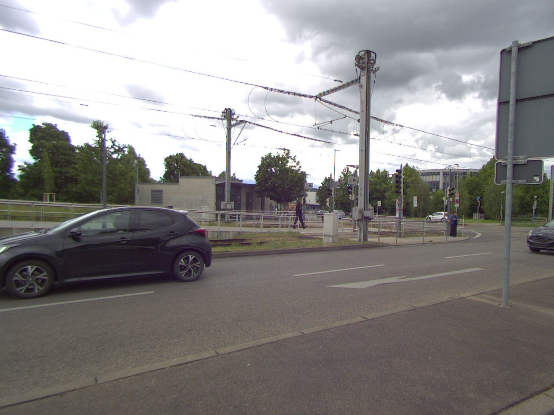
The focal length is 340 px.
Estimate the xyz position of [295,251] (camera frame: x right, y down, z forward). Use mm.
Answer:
(610, 1384, 11147)

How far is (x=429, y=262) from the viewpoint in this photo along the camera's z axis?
9248 mm

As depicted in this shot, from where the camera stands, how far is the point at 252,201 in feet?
129

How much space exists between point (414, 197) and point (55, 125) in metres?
51.2

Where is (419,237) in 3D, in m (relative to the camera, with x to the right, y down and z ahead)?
(7.19, 1.43, 16.73)

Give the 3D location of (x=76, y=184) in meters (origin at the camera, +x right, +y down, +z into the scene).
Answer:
(-20.35, -2.22, 35.98)

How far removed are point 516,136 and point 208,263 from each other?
600 cm

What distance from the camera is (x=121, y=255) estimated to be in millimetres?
6341

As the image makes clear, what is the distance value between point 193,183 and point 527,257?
26486 millimetres

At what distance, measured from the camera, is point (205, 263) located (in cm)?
734

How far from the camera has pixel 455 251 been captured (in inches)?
459

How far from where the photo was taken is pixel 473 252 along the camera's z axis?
11.2m

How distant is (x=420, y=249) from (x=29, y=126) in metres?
41.9

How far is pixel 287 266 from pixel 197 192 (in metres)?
24.2

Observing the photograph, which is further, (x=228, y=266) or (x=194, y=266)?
(x=228, y=266)

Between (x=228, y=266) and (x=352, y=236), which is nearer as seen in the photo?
(x=228, y=266)

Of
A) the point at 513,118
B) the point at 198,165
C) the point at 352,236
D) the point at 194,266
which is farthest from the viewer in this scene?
the point at 198,165

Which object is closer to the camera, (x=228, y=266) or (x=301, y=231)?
(x=228, y=266)

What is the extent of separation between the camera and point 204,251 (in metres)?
7.20

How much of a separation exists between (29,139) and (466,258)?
143ft

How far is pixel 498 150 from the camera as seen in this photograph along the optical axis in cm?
493

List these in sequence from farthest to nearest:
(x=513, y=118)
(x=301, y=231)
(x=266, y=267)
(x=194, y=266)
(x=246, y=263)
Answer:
1. (x=301, y=231)
2. (x=246, y=263)
3. (x=266, y=267)
4. (x=194, y=266)
5. (x=513, y=118)

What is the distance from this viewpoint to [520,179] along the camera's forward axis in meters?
4.73
